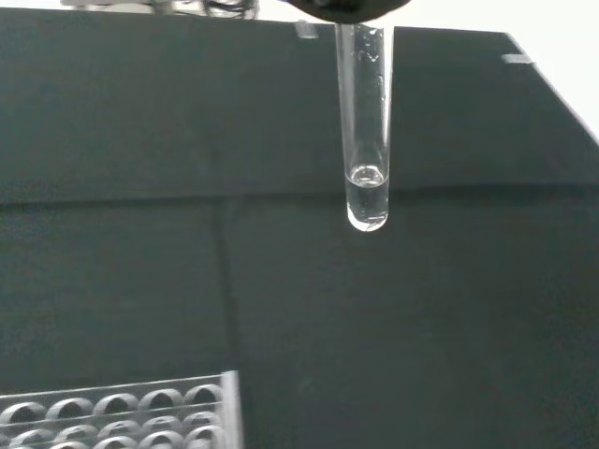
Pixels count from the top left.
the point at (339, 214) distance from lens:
0.56m
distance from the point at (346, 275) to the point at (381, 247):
0.05m
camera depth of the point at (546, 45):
0.89m
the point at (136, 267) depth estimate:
0.47m
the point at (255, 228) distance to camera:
0.52m
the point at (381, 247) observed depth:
0.54m
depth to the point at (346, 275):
0.51m
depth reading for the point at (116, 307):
0.44m
